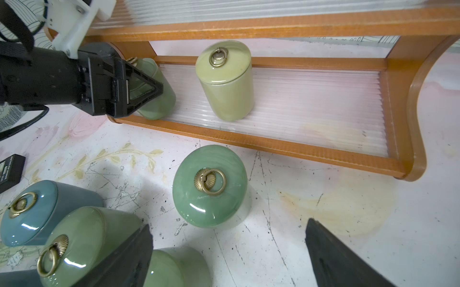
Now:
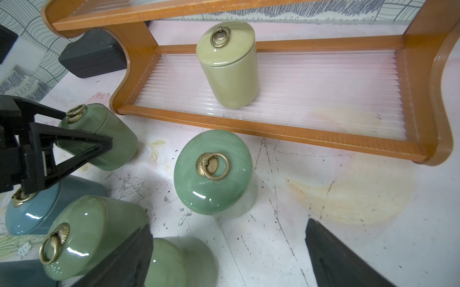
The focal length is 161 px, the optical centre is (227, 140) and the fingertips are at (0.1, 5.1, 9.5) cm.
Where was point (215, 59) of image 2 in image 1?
[213, 77]
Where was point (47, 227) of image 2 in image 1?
[43, 238]
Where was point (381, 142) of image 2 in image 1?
[365, 158]
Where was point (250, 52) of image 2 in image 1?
[246, 71]
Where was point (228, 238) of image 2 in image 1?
[223, 247]
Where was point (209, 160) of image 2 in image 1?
[206, 176]
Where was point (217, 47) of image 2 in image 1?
[215, 67]
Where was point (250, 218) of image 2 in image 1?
[244, 228]
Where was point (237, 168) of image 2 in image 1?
[233, 183]
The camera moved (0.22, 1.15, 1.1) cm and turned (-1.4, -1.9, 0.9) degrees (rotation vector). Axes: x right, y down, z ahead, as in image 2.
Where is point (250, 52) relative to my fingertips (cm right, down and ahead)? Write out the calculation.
Same point in image 1: (246, 71)
Lens distortion: small
With the camera's turn undone = (246, 71) rotated by (1.4, 1.9, -0.9) degrees = (251, 66)
Parallax in y = 66 - 52 = 14 px
Pixels from centre = 66 - 140 = -74 px
Depth = (focal length × move down - pixels from centre × move ahead) / parallax = (161 × 1.15 - (-74) × 1.1) / 14 = (185.15 - (-81.4)) / 14 = 266.55 / 14 = 19.0 cm
Right of the camera ≈ 2.7 cm
Down from the camera ≈ -9.7 cm
Offset = (right, down, depth) - fingertips = (2.7, -9.7, 19.0) - (0.1, 5.1, 9.5) = (2.6, -14.8, 9.5) cm
If I closed now, would that point be between the fingertips? no
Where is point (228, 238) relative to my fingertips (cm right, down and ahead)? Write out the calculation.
Same point in image 1: (223, 247)
Lens distortion: small
With the camera's turn undone = (223, 247) rotated by (1.4, 1.9, -0.9) degrees = (230, 241)
Parallax in y = 241 - 238 = 3 px, too small to triangulate
Depth ≈ 20.2 cm
Right of the camera ≈ 0.2 cm
Down from the camera ≈ 11.5 cm
Offset = (right, down, depth) - fingertips = (0.2, 11.5, 20.2) - (0.1, 5.1, 9.5) = (0.1, 6.4, 10.7) cm
If I closed now, would that point be between the fingertips? no
